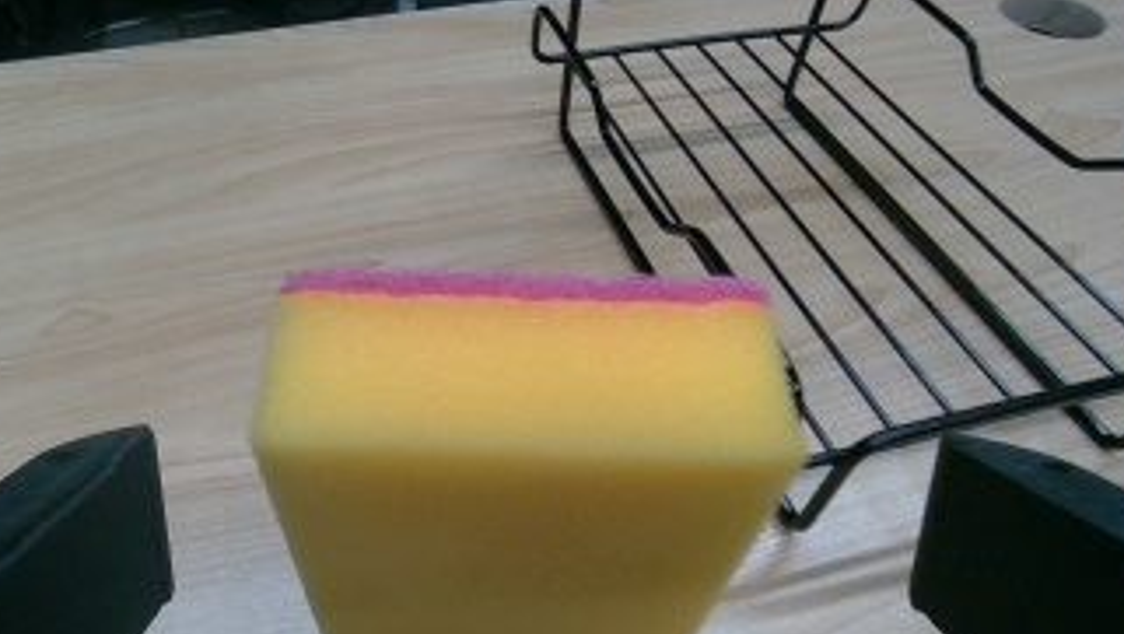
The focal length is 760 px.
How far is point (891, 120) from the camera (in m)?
0.325
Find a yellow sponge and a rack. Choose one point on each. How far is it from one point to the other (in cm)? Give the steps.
Yellow sponge: at (526, 499), depth ~ 10.3 cm
Rack: at (877, 236), depth ~ 28.1 cm
Gap in the image plane ~ 16.5 cm
Depth gap = 28.1 - 10.3 = 17.8 cm
Straight-line distance = sqrt(gap in the image plane**2 + depth gap**2) = sqrt(16.5**2 + 17.8**2) = 24.3 cm
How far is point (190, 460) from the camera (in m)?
0.220
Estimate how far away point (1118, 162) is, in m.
0.227
